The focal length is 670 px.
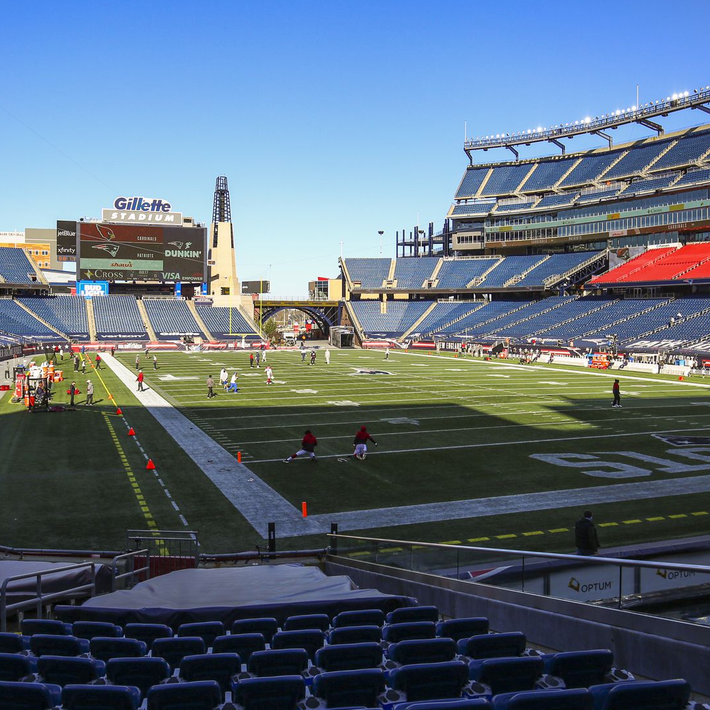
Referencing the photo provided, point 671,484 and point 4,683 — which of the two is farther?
point 671,484

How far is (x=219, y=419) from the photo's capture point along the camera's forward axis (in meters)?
28.1

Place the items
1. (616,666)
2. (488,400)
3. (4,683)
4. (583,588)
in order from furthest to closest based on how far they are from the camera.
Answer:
1. (488,400)
2. (583,588)
3. (616,666)
4. (4,683)

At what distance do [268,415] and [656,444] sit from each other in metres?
15.0

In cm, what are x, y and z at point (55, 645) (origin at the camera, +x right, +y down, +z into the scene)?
(-254, 245, 569)

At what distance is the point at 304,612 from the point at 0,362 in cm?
5185

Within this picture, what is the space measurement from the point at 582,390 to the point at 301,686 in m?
35.9

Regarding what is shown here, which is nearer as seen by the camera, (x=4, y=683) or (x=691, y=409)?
(x=4, y=683)

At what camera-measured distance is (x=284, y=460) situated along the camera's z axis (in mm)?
21089

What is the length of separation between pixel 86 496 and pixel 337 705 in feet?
46.1

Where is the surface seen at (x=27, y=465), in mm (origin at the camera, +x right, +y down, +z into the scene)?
(-9762, 3285, 19642)

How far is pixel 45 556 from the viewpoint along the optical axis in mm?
11346

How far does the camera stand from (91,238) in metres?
73.1

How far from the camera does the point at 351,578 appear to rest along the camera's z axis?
427 inches

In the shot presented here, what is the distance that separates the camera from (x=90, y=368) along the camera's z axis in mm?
48675

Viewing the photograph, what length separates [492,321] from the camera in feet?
247

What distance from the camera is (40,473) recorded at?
61.4 feet

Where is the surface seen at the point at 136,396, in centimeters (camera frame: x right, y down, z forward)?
(-1137, 214, 3450)

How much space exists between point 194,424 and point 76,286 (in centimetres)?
5550

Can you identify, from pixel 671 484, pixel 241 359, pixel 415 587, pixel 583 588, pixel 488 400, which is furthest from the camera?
pixel 241 359

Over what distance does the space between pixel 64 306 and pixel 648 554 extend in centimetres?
7391

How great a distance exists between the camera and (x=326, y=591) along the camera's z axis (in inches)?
336

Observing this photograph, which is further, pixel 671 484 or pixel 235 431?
pixel 235 431
